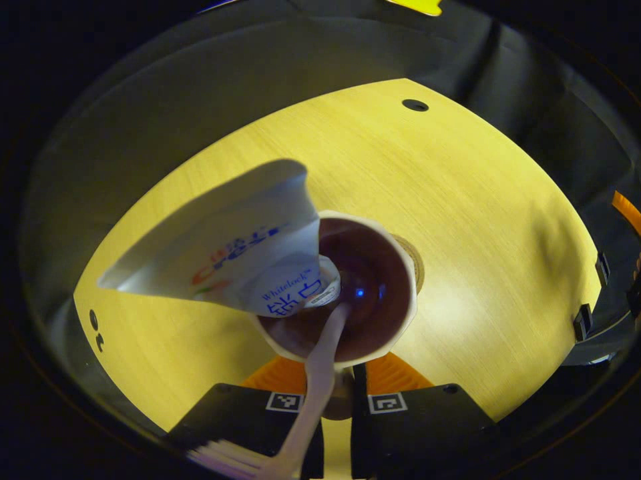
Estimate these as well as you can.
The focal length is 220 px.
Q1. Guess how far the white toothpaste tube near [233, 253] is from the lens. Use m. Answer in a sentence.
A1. From where the picture was taken, the white toothpaste tube near [233, 253] is about 0.050 metres away.

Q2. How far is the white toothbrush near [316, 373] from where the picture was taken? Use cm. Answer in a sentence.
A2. Seen from the camera, the white toothbrush near [316, 373] lies at a depth of 7.9 centimetres.

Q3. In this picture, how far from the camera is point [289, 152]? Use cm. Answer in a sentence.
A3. The z-distance from the camera to point [289, 152] is 30.1 centimetres.

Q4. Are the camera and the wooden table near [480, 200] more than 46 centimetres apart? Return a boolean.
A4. False

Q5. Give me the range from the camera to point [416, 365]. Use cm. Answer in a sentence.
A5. The camera is separated from point [416, 365] by 18.5 centimetres.

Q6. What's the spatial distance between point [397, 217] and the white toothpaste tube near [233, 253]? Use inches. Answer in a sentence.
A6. As the crow flies, point [397, 217] to the white toothpaste tube near [233, 253] is 9.1 inches.

